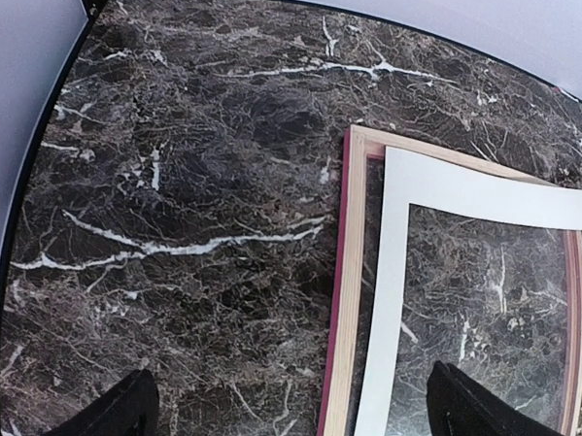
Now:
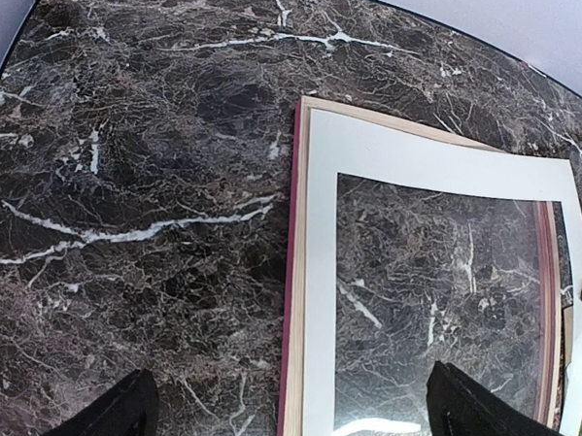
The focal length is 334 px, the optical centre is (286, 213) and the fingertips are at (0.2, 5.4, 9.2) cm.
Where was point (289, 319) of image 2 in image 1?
[335, 332]
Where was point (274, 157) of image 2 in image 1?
[324, 182]
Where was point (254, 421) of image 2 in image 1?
[295, 426]
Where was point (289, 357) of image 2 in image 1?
[333, 367]
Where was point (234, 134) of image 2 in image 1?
[288, 159]
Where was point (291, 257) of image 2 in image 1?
[339, 275]
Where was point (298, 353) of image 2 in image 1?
[342, 364]
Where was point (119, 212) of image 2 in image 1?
[180, 227]
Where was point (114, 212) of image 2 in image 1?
[174, 226]
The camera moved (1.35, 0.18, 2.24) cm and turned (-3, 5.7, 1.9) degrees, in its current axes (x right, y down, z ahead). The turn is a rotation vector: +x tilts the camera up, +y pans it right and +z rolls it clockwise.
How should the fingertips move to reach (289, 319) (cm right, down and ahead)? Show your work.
Same point in image 1: (335, 332)
Lens distortion: too large to triangulate
Depth by eye ≈ 22.9 cm
Right of the camera ≈ 0.2 cm
Down from the camera ≈ 7.5 cm
Offset = (right, down, depth) - fingertips = (0.2, 7.5, 22.9) - (0.2, 5.4, 9.2) = (0.0, 2.1, 13.7) cm
If I closed now, would that point be between the fingertips? no
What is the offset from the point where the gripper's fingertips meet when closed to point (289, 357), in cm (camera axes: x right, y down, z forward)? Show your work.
Same point in image 1: (333, 367)
Lens distortion: too large to triangulate
Depth by eye ≈ 21.8 cm
Right of the camera ≈ 0.2 cm
Down from the camera ≈ 10.0 cm
Offset = (right, down, depth) - fingertips = (0.2, 10.0, 21.8) - (0.2, 5.4, 9.2) = (0.0, 4.6, 12.6) cm
If I closed now, would that point be between the fingertips? no
